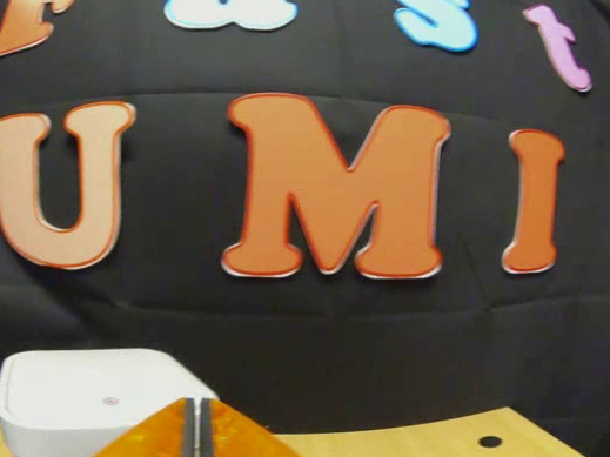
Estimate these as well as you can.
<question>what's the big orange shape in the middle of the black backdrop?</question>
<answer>a letter m</answer>
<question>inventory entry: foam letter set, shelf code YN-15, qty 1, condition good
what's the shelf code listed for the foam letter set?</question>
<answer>the shelf code is YN-15.</answer>
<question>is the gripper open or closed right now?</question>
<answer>it looks closed.</answer>
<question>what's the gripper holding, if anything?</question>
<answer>nothing that i can see</answer>
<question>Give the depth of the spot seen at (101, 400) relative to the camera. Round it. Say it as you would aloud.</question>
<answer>Twenty-nine centimetres.</answer>
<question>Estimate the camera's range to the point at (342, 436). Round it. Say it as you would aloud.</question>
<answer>Sixty-eight centimetres.</answer>
